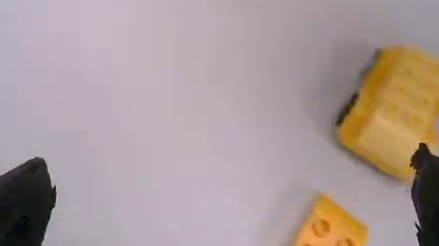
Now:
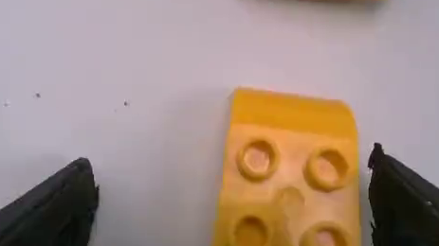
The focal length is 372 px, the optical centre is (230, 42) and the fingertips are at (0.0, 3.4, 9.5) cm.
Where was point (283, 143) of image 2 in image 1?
[333, 227]
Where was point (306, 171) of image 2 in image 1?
[338, 243]
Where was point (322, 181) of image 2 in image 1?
out of view
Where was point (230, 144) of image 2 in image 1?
[312, 216]
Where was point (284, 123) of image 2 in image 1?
[337, 220]
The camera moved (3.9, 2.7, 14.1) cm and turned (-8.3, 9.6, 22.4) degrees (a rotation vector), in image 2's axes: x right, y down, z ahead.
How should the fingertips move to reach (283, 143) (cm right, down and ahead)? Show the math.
Same point in image 1: (333, 227)
Lens distortion: small, but the parallax is too slight for a reliable depth
Depth ≈ 8.8 cm
Right of the camera = (x - centre x) × depth / focal length = (283 - 230) × 8.8 / 372 = 1.3 cm
Down from the camera = (y - centre y) × depth / focal length = (143 - 42) × 8.8 / 372 = 2.4 cm
Offset = (right, down, depth) - fingertips = (1.3, 2.4, 8.8) - (0.0, 3.4, 9.5) = (1.3, -1.0, -0.7) cm
Would closing now pinch that exact spot? maybe
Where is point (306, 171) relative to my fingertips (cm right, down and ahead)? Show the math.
Same point in image 1: (338, 243)
Lens distortion: small
Corrected for the turn = (338, 243) rotated by (8.3, -9.6, -22.4) degrees = (321, 134)
Disparity in y = 134 - 171 = -37 px
Pixels from centre = 134 - 42 = 92 px
Depth = (focal length × move down - pixels from centre × move ahead) / disparity = (372 × 2.7 - 92 × 14.1) / (-37) = (1004.4 - 1297.2) / (-37) = -292.8 / (-37) = 7.9 cm
Right of the camera = (x - centre x) × depth / focal length = (306 - 230) × 7.9 / 372 = 1.6 cm
Down from the camera = (y - centre y) × depth / focal length = (171 - 42) × 7.9 / 372 = 2.7 cm
Offset = (right, down, depth) - fingertips = (1.6, 2.7, 7.9) - (0.0, 3.4, 9.5) = (1.6, -0.7, -1.6) cm
Would closing now pinch that exact spot? maybe
